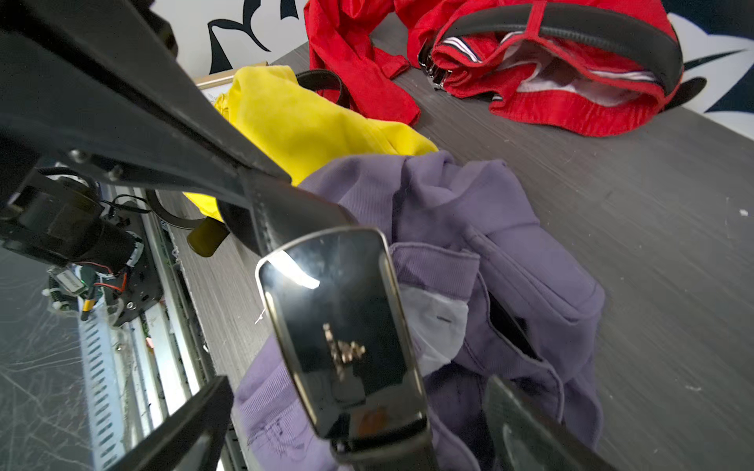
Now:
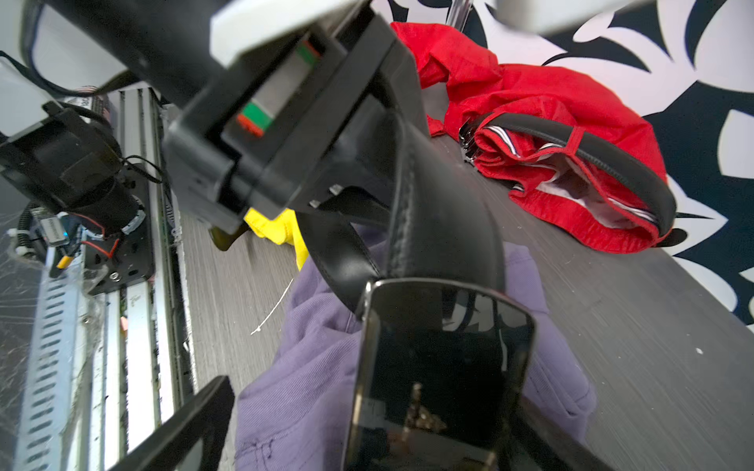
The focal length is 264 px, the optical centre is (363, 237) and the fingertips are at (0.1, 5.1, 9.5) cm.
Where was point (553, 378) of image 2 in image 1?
[545, 290]
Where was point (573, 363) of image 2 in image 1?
[572, 268]
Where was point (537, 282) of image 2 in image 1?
[520, 194]
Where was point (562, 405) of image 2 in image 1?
[559, 314]
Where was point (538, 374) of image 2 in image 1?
[528, 288]
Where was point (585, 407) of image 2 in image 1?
[589, 309]
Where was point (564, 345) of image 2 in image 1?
[562, 252]
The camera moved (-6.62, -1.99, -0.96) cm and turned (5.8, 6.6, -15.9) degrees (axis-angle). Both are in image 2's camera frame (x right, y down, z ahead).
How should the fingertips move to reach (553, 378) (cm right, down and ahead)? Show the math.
In image 1: (545, 290)
Lens distortion: small
Without the rotation = (545, 290) rotated by (-5.8, -6.6, 15.9) degrees = (485, 356)
Shift in x = 485 - 553 = -68 px
Pixels from centre = 485 - 363 = 122 px
Depth = (focal length * move right - pixels from centre * move ahead) / shift = (264 * (-6.62) - 122 * (-0.96)) / (-68) = (-1747.68 - (-117.12)) / (-68) = -1630.56 / (-68) = 24.0 cm
Right of the camera ~ 17.4 cm
Down from the camera ~ 12.0 cm
Offset = (right, down, depth) - fingertips = (17.4, 12.0, 24.0) - (0.1, 5.1, 9.5) = (17.3, 6.9, 14.5) cm
Between the fingers? no
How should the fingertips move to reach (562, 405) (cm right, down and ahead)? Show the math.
In image 1: (559, 314)
Lens distortion: small
Without the rotation = (559, 314) rotated by (-5.8, -6.6, 15.9) degrees = (492, 383)
Shift in x = 492 - 562 = -70 px
Pixels from centre = 492 - 363 = 129 px
Depth = (focal length * move right - pixels from centre * move ahead) / shift = (264 * (-6.62) - 129 * (-0.96)) / (-70) = (-1747.68 - (-123.84)) / (-70) = -1623.84 / (-70) = 23.2 cm
Right of the camera ~ 17.5 cm
Down from the camera ~ 13.8 cm
Offset = (right, down, depth) - fingertips = (17.5, 13.8, 23.2) - (0.1, 5.1, 9.5) = (17.4, 8.7, 13.7) cm
Between the fingers? no
